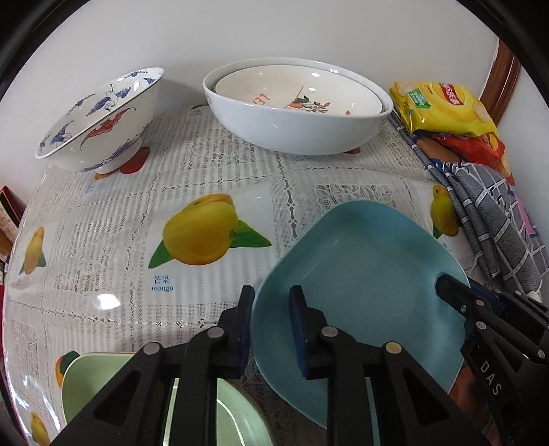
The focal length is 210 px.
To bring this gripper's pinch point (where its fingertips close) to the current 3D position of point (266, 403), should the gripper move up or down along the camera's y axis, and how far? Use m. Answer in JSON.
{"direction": "down", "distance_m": 0.064}

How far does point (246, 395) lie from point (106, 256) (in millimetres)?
151

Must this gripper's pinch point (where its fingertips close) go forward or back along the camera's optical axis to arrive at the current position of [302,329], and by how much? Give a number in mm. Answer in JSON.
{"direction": "back", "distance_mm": 51}

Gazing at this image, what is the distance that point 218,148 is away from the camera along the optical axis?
20.1 cm

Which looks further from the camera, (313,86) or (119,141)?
(313,86)

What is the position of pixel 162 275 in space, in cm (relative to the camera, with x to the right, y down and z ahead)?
(-7.6, 2.6, 13.2)

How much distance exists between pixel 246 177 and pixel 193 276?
9.6 centimetres

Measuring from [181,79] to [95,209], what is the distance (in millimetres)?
218

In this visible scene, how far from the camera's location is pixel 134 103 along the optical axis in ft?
0.421

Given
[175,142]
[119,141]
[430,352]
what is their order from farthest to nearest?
1. [175,142]
2. [119,141]
3. [430,352]

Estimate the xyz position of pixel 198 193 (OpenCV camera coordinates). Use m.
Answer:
(-0.062, -0.038, 0.170)

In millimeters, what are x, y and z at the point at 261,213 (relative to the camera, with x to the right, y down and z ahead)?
(-8, -19, 157)

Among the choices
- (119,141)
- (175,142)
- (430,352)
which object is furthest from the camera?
(175,142)

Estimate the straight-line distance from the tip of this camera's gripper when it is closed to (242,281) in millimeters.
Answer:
21

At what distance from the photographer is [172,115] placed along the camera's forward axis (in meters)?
0.243

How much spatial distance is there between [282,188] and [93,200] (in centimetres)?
20.1

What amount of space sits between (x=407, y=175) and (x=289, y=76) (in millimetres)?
197

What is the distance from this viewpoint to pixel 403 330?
11.5 cm

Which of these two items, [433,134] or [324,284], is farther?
[433,134]

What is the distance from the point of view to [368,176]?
184 mm

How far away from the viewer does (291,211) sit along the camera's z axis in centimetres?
16.0

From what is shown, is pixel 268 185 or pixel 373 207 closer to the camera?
pixel 373 207

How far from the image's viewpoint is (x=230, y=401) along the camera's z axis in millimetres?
77

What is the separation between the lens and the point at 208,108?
248 millimetres

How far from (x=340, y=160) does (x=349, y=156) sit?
0.69 inches

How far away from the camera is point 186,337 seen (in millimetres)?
115

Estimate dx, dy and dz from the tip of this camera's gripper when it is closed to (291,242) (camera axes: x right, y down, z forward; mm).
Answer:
(15, -32, 19)
